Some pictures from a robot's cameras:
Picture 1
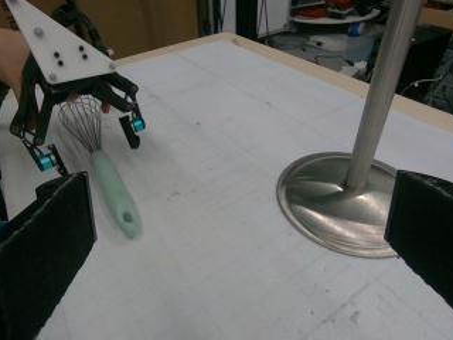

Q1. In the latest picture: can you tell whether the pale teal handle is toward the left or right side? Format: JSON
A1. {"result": "left"}

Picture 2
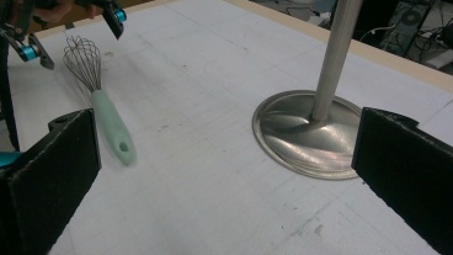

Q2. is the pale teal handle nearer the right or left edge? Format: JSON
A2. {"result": "left"}

